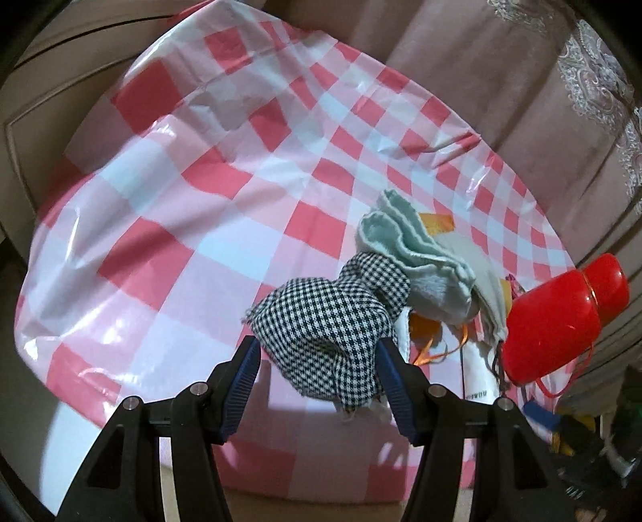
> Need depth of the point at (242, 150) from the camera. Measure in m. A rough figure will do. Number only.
0.23
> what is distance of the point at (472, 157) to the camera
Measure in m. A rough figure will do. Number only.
0.43
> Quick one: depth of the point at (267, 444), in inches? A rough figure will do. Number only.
5
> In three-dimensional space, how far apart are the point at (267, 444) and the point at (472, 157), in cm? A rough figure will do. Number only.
62
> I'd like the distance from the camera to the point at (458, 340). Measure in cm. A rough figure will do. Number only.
24
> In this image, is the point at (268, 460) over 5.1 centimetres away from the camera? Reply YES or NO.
YES
